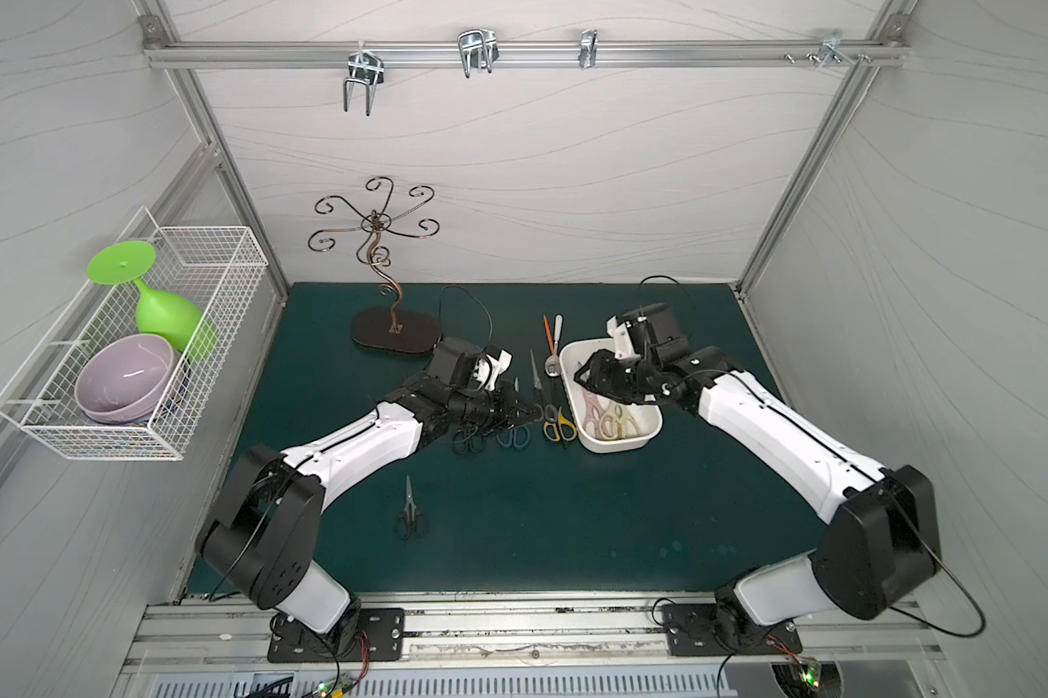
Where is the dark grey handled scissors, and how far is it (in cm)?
(413, 521), 86.5 cm
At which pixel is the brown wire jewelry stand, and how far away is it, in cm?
(367, 327), 113.4 cm
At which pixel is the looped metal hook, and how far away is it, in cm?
(477, 48), 77.8 cm
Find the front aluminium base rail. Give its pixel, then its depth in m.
(186, 638), 0.770 m
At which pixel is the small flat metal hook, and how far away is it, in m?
(588, 48), 0.800 m
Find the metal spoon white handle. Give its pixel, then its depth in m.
(552, 366), 1.084 m
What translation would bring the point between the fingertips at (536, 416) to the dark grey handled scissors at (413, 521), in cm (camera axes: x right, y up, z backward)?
-21.6, -19.3, -3.8
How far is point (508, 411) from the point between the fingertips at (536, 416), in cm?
10.7
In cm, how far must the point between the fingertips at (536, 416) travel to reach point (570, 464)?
17.8
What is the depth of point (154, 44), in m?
0.778
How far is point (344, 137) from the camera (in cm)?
95.3
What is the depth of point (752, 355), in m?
1.120
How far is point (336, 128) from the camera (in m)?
0.940
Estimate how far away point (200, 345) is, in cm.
64.1
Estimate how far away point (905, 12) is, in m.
0.773
